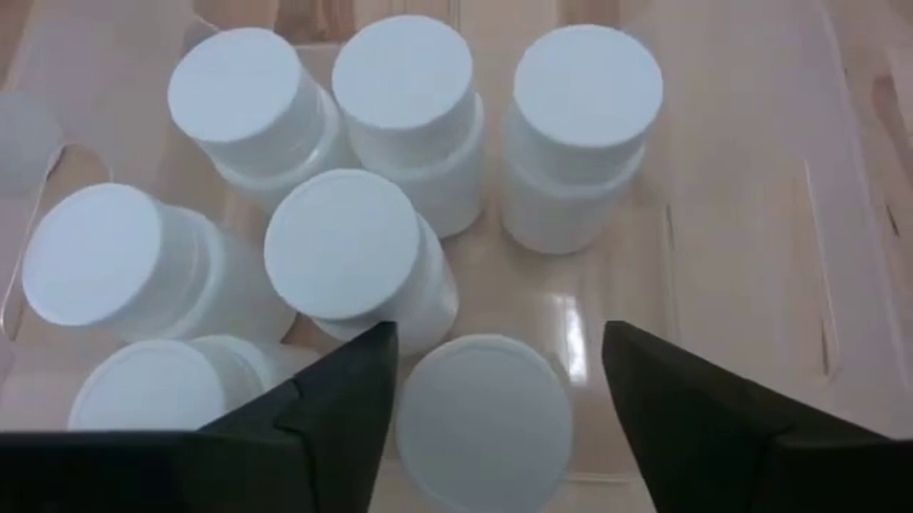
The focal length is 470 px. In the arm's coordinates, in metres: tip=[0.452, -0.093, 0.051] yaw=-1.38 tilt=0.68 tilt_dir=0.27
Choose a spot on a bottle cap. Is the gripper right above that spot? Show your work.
Bottle cap: pixel (482, 418)
Spot straight below the gripper: (502, 338)
Error right in the image ~ -0.004 m
Error up in the image ~ -0.017 m
Image right, in the arm's axes = (cos(yaw), sin(yaw)) = (cos(-1.38), sin(-1.38)) = (0.190, -0.982)
Image up, in the arm's axes = (-sin(yaw), cos(yaw)) = (0.982, 0.190)
Move = error right * image right + error up * image up = -0.004 * (0.190, -0.982) + (-0.017) * (0.982, 0.190) = (-0.017, 0.001) m
Goal = tip + move = (0.452, -0.093) + (-0.017, 0.001) = (0.435, -0.092) m
Distance to move = sqrt((-0.017)**2 + 0.001**2) = 0.017 m
Lined up (within 0.02 m)? 0.017 < 0.02, so yes
